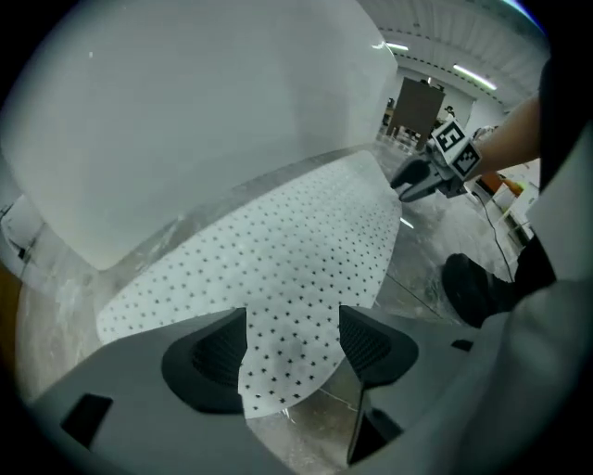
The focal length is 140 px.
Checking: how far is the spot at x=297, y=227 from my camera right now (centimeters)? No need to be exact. 21cm
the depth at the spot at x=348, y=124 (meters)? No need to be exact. 0.45m
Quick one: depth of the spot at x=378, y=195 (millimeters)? 302mm
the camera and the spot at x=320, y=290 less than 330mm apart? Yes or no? yes
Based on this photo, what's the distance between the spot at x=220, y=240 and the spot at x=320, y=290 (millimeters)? 142mm
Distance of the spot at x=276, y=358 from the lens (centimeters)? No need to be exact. 11cm
